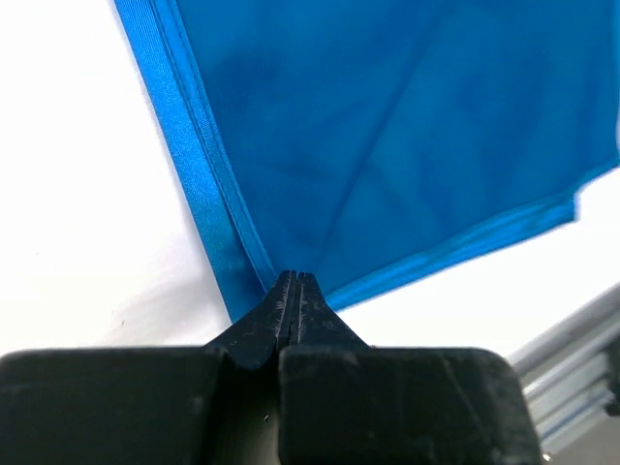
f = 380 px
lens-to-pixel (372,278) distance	201 millimeters
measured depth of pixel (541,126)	212 millimeters
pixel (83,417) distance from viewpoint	31 millimeters
